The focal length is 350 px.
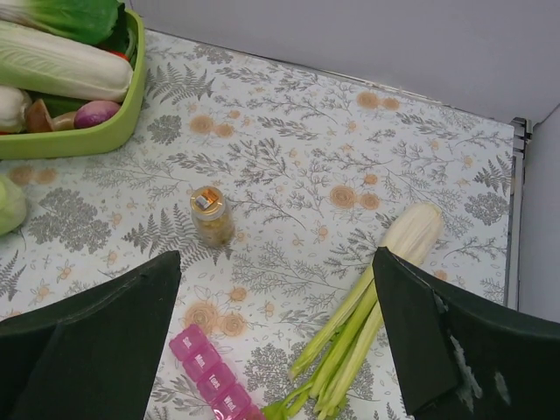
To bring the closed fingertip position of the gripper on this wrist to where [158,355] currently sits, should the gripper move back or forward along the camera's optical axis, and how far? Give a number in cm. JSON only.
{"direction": "back", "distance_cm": 2.3}

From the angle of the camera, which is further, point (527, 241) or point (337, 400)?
point (527, 241)

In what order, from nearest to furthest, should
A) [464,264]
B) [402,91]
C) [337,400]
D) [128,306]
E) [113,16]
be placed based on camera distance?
[128,306], [337,400], [464,264], [113,16], [402,91]

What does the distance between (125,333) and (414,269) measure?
0.097 meters

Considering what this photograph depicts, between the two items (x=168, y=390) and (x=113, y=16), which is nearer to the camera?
(x=168, y=390)

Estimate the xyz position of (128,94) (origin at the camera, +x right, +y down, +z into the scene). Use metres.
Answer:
(-0.219, -0.171, 0.492)

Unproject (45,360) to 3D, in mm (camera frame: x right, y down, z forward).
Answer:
(-44, 28, 64)

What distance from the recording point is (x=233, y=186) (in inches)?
20.54

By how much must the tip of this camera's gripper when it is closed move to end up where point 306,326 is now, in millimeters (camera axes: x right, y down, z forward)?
(35, 124, 286)

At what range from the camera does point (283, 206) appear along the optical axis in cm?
50.9

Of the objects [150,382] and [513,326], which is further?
[150,382]

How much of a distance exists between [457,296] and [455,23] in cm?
54.8

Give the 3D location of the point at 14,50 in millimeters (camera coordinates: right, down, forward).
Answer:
(-348, -214, 446)

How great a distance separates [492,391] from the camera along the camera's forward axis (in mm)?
68

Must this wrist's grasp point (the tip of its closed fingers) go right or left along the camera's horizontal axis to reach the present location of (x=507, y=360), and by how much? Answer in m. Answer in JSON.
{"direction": "right", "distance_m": 0.043}

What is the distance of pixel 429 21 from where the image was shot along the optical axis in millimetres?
510

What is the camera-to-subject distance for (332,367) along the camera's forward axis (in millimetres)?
395

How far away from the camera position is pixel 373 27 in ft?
1.791

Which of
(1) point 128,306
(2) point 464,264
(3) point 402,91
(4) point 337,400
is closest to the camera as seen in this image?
(1) point 128,306

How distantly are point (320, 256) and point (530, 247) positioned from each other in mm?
306

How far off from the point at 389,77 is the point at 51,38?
1.736ft

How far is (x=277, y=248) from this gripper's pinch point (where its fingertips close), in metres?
0.333

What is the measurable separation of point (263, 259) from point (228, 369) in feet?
0.480

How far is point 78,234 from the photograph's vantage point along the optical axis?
483 millimetres

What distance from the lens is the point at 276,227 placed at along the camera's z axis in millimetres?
494

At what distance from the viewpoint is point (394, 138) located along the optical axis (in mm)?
567

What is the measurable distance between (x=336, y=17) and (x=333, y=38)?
3.7cm
